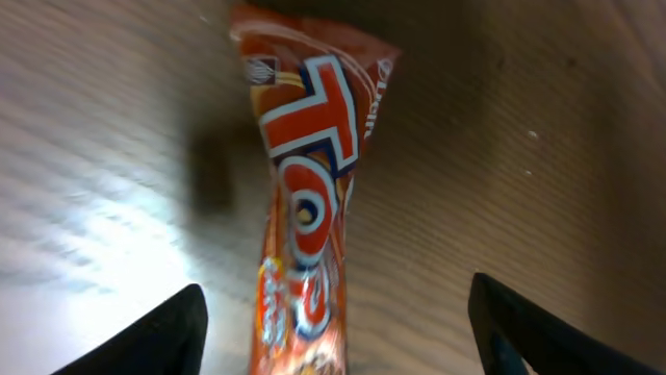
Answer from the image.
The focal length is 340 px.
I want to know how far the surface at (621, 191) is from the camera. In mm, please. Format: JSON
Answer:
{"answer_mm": 177}
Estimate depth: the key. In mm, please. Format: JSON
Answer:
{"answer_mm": null}
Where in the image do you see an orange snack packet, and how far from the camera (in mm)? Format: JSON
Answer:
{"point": [307, 208], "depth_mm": 97}
